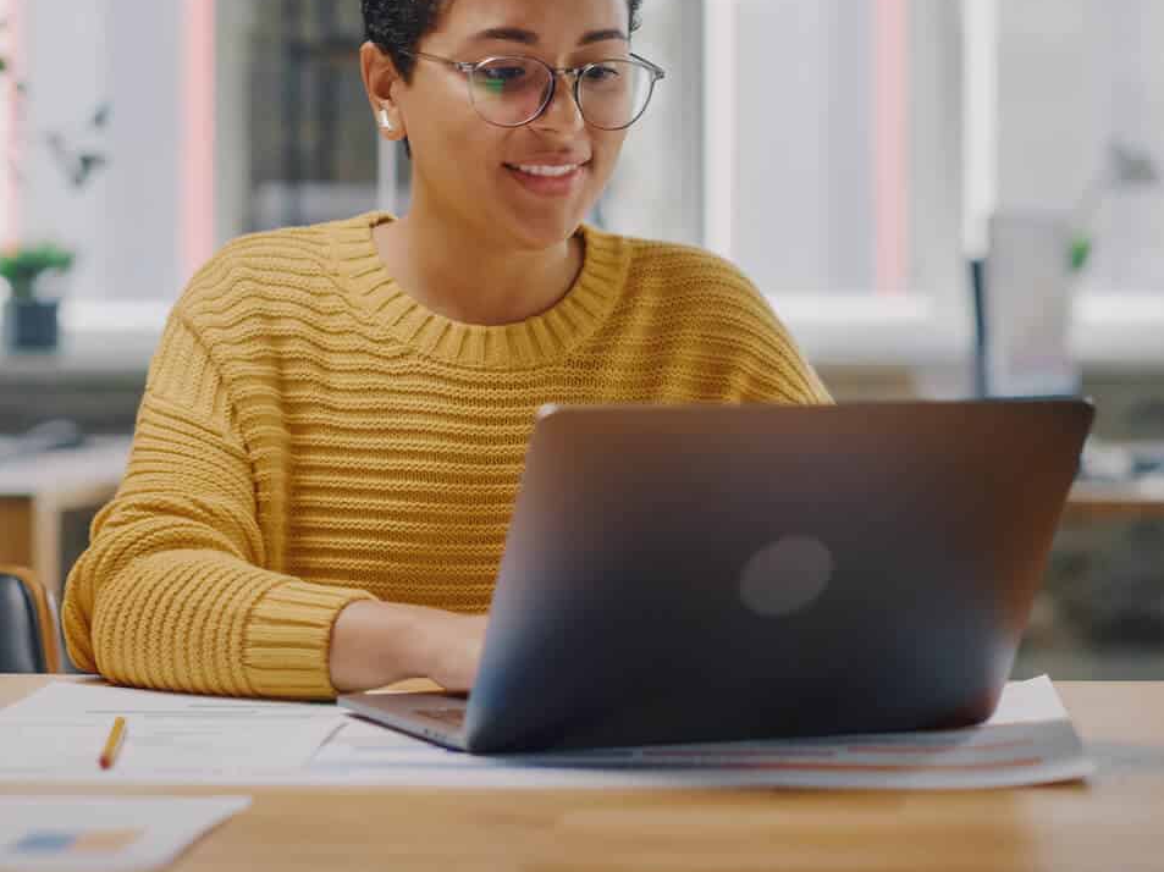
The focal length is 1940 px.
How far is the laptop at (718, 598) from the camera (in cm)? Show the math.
Opposite edges: (344, 697), (1007, 678)
Physical size ≈ 32.7 cm
Size in the image = √((1007 − 344)² + (697 − 678)²) = 663 px
Distance from the camera = focal length × physical size / size in the image = 1940 × 32.7 / 663 = 95.7 cm
